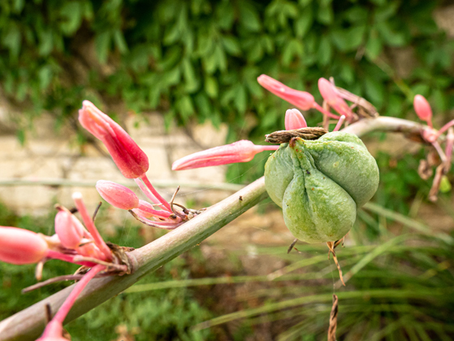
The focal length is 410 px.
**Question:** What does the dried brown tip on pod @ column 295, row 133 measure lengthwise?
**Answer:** 1.5 centimetres

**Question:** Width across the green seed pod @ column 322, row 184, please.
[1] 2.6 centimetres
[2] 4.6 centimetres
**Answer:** 1

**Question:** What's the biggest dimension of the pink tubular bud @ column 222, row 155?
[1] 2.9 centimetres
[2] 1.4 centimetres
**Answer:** 1

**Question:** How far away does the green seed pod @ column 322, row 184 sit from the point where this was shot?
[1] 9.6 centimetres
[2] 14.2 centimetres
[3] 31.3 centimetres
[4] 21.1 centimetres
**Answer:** 1

